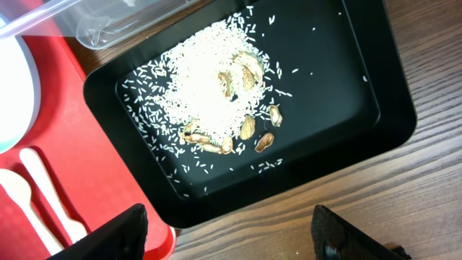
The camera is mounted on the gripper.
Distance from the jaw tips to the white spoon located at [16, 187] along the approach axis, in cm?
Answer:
16.0cm from the fingertips.
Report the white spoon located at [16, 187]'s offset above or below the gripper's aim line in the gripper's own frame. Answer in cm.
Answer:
The gripper should go 11.5cm down.
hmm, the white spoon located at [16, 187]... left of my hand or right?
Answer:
Left, no doubt.
